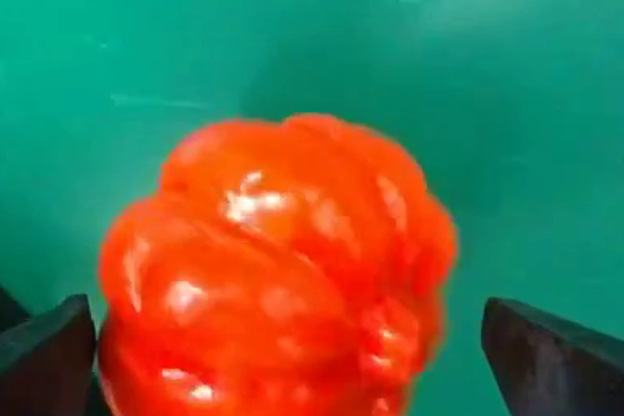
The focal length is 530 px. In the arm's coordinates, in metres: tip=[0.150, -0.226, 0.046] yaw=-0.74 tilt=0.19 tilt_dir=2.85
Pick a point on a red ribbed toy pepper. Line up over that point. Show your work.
Red ribbed toy pepper: pixel (273, 304)
Where the gripper would land: (293, 319)
Error right in the image ≈ -0.003 m
Error up in the image ≈ 0.014 m
Image right, in the arm's axes = (cos(yaw), sin(yaw)) = (cos(-0.74), sin(-0.74)) = (0.738, -0.674)
Image up, in the arm's axes = (-sin(yaw), cos(yaw)) = (0.674, 0.738)
Move = error right × image right + error up × image up = -0.003 × (0.738, -0.674) + 0.014 × (0.674, 0.738) = (0.007, 0.012) m
Target = tip + move = (0.150, -0.226) + (0.007, 0.012) = (0.157, -0.214) m
Length of the move = √(0.007² + 0.012²) = 0.014 m
Already lined up (within 0.02 m)? 0.014 < 0.02, so yes
